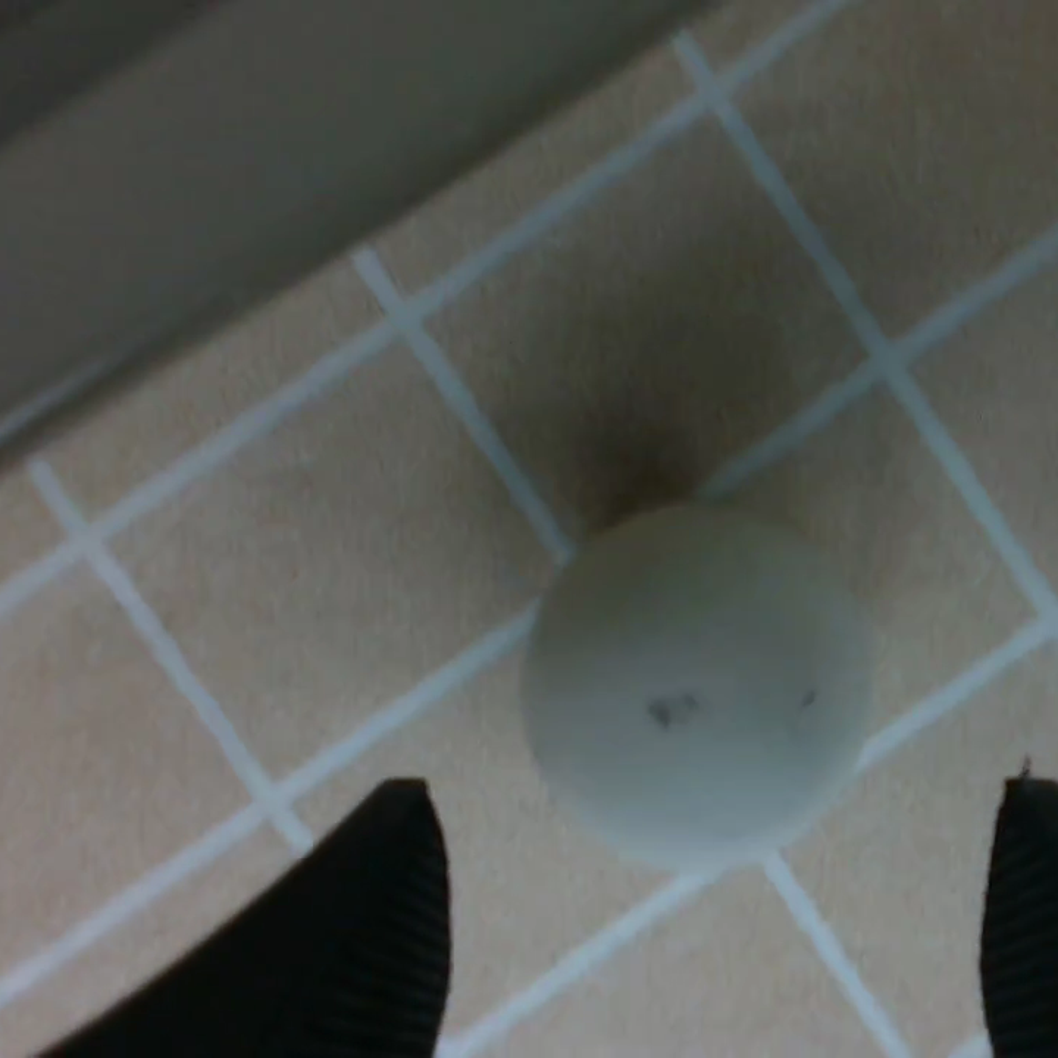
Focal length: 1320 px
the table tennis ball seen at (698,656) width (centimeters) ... 4
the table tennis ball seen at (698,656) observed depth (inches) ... 5
